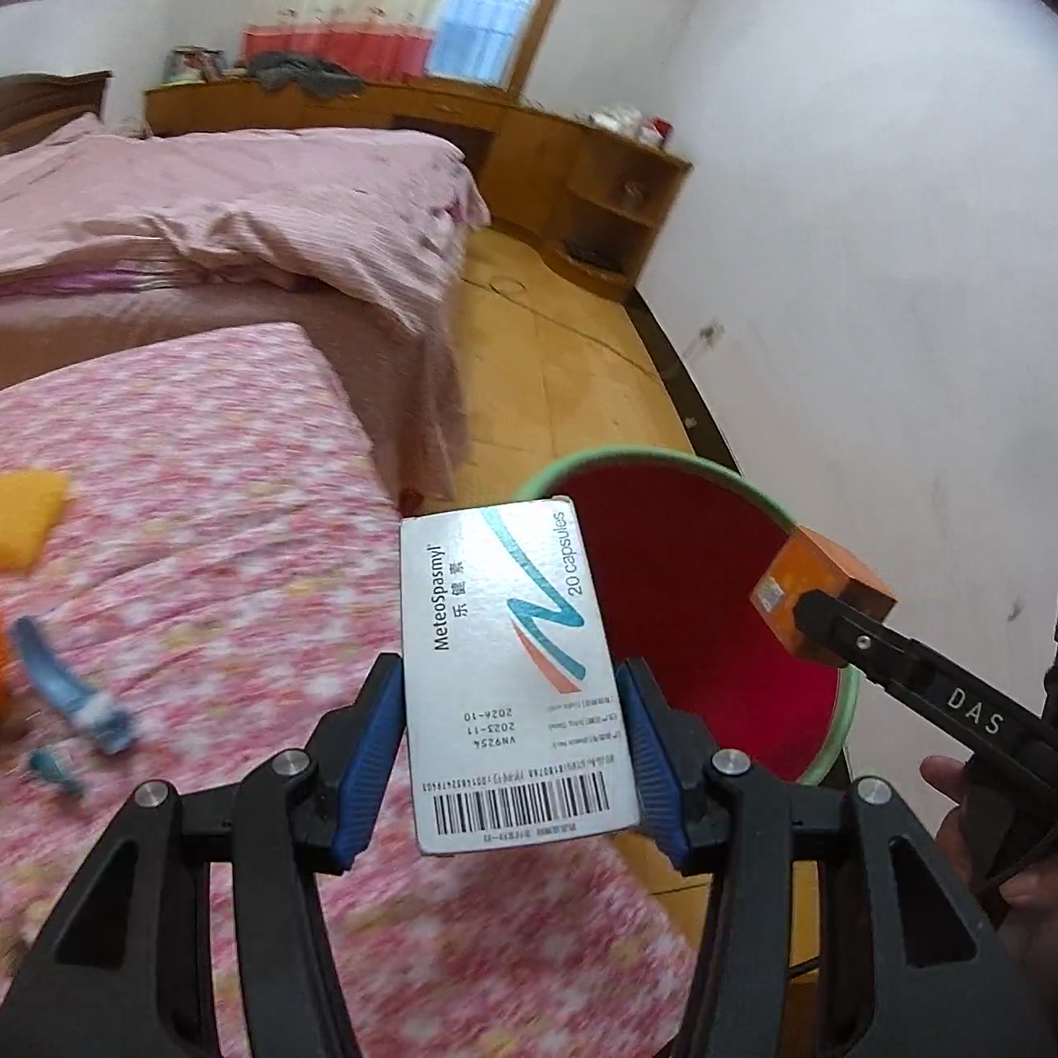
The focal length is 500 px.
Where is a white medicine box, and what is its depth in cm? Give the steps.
Pixel: (509, 668)
Edges: (405, 689), (610, 662)
Size in pixels = √((610 - 405)² + (689 - 662)²) = 207 px
True size ≈ 4.7 cm
Depth = focal length · true size / size in pixels = 500 · 4.7 / 207 = 11.4 cm
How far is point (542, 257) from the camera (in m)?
2.368
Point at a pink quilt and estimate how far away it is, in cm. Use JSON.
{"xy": [199, 220], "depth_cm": 51.7}
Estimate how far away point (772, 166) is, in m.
1.136
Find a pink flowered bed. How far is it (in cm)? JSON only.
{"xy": [199, 505], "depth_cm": 21.9}
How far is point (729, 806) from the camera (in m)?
0.068
